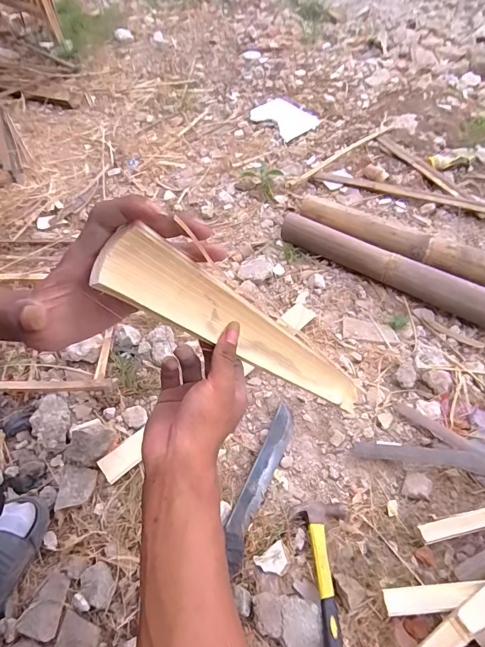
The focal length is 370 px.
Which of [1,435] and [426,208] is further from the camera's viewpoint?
[426,208]

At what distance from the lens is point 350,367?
0.78 meters

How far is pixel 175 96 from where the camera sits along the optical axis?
5.431 feet

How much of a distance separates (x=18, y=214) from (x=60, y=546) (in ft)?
3.04

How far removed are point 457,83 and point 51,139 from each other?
5.603ft

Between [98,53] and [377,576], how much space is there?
2672 mm

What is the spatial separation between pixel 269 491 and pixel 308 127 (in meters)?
1.36

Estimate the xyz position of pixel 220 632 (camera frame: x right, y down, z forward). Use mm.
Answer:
(-12, 180, 205)

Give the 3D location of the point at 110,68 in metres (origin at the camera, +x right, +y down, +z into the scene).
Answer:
(-0.705, -1.340, 2.024)

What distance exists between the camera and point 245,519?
546mm

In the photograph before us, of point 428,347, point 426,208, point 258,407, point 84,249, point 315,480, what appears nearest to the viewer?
point 84,249

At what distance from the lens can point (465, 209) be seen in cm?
112.5

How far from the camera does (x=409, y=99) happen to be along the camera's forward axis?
5.292 feet

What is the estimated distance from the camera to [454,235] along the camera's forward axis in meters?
1.06

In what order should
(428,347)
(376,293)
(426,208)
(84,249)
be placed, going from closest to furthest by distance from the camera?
(84,249), (428,347), (376,293), (426,208)

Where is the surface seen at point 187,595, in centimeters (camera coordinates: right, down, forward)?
(-3.4, 16.7, 21.7)

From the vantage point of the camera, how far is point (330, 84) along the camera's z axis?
1732 mm

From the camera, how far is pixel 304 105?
5.312ft

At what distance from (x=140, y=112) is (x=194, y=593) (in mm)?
1762

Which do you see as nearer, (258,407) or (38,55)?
(258,407)

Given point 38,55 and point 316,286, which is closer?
point 316,286

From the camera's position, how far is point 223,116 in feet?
5.13

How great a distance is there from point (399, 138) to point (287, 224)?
0.71 meters
